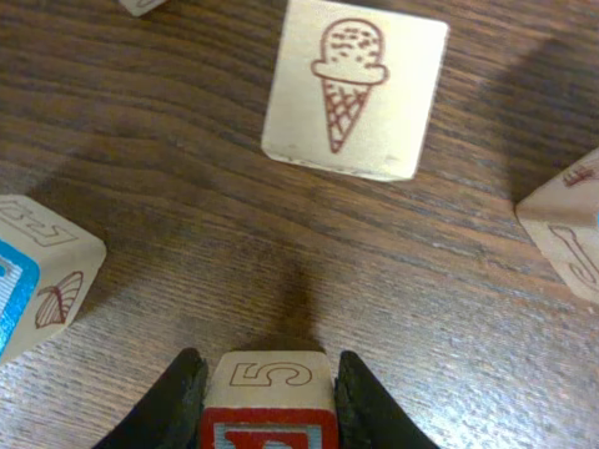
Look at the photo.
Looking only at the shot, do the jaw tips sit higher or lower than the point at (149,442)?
higher
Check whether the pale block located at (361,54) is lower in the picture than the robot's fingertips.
no
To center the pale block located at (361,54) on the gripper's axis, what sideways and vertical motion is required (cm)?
1.8 cm to the right, 6.8 cm up
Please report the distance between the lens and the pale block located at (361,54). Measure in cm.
7.6 cm
